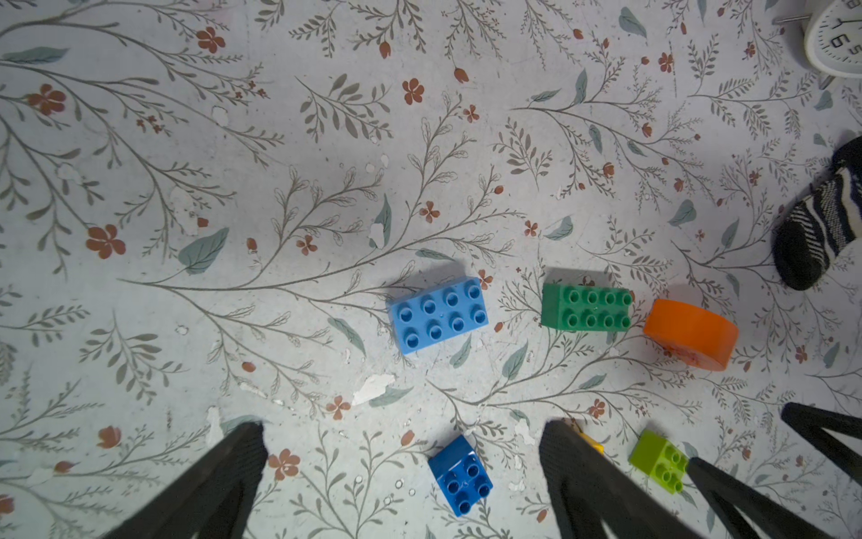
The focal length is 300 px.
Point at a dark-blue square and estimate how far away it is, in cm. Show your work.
Position in the image: (460, 476)
Edges: (440, 488), (482, 464)
Span in pixels = sqrt((482 - 440)^2 + (488 - 464)^2) = 48 px
Actual span: about 3.2 cm
Distance = focal length * actual span / span in pixels = 300 * 3.2 / 48 = 20.0 cm
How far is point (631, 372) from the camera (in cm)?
25.6
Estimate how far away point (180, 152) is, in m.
0.18
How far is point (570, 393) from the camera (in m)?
0.24
